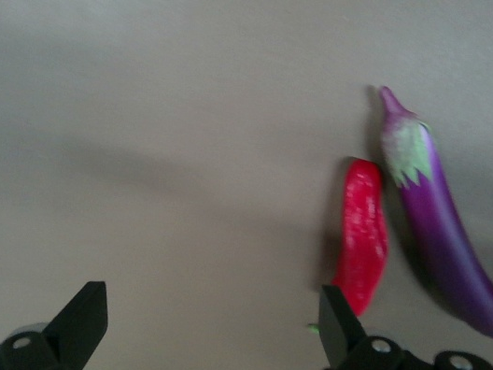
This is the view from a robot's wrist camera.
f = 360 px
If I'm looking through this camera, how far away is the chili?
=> roughly 0.291m
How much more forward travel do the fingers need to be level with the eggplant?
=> roughly 0.121m
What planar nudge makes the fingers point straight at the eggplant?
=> 0.174m to the right and 0.003m up
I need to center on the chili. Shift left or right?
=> right
